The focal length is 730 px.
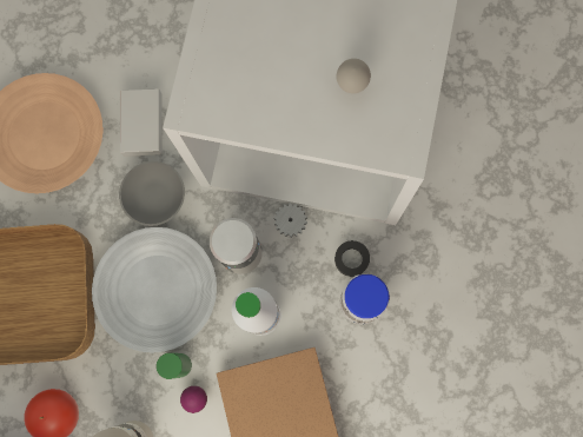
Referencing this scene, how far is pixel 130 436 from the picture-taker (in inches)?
38.06

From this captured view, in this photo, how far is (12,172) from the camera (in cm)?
115.1

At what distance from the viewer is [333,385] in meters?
1.086

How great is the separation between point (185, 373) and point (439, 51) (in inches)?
22.72

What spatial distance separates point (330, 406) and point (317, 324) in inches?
5.01

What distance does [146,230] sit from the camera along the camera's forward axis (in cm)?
111.5

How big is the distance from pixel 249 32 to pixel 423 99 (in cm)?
22.4

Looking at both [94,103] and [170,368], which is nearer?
[170,368]

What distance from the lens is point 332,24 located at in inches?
34.59

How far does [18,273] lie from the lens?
1.129 m

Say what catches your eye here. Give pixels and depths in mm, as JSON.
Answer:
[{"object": "tray", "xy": [8, 296], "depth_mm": 1123}, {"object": "plate", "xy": [40, 133], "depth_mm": 1171}, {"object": "can", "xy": [236, 245], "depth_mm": 1007}]

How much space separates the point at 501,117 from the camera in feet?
3.795

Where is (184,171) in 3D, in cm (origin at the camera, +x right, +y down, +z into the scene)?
(-17.0, -7.5, 115.6)

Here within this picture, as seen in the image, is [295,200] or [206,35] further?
[295,200]

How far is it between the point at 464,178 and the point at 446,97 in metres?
0.135

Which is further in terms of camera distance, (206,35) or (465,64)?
(465,64)

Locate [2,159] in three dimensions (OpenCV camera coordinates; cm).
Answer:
(-45.8, -9.3, 115.7)

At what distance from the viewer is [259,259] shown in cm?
110.3
